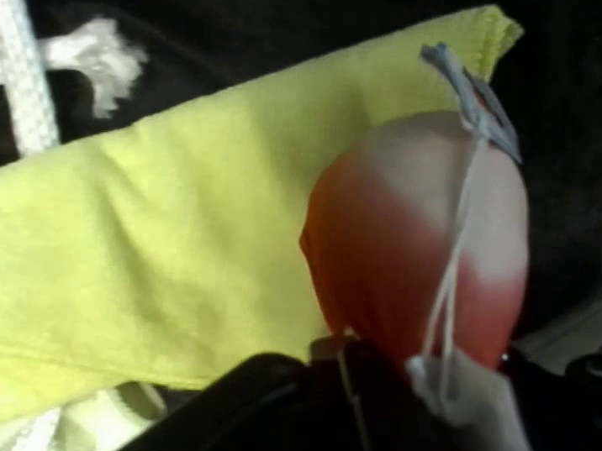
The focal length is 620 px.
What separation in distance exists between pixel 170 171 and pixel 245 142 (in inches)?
1.07

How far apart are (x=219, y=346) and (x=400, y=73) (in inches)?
4.22

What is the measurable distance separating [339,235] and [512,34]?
11.3 cm

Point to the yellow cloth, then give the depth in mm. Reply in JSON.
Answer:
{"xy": [148, 241], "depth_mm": 201}

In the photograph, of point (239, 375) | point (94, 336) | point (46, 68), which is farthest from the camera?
point (46, 68)

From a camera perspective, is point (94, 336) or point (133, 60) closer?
point (94, 336)

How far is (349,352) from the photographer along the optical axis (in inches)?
5.01

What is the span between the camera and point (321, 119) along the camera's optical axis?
0.203 meters

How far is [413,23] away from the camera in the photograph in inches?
8.34

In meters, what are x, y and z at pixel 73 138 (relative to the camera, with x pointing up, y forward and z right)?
(0.031, 0.222, -0.082)

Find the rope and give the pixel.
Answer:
(18, 48)

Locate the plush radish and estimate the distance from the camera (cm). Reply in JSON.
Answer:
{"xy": [409, 224], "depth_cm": 12.4}

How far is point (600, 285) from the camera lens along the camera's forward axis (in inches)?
9.69

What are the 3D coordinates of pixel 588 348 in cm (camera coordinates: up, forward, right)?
(-4.8, 24.0, 11.1)

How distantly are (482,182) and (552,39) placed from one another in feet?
0.370

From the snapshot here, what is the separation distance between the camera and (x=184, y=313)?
0.658 ft

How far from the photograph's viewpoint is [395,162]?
131 mm

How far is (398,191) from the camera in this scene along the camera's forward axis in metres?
0.127

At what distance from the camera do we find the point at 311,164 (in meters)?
0.206

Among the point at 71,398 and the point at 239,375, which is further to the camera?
the point at 71,398
